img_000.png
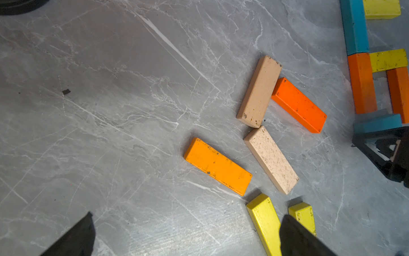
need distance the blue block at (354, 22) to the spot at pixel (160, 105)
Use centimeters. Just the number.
33.1
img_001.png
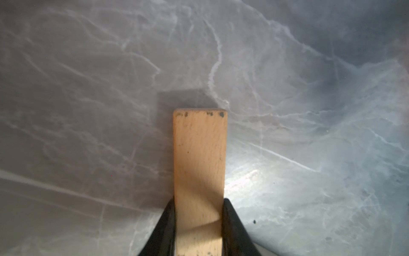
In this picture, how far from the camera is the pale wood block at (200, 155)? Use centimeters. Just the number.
8.0
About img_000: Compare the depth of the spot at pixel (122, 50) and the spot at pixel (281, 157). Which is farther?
spot at pixel (281, 157)
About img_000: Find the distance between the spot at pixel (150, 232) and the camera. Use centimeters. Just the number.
21.6
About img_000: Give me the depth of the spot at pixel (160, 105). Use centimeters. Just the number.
22.1
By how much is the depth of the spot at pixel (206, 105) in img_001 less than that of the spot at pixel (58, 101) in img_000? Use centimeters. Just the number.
9.5
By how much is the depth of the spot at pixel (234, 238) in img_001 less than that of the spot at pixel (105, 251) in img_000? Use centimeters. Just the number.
13.6
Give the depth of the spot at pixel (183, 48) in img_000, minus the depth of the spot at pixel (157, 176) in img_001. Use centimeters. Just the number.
14.0
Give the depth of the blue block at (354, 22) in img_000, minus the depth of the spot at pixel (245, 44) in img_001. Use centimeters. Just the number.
22.7
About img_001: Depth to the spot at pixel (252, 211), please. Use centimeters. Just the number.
10.7
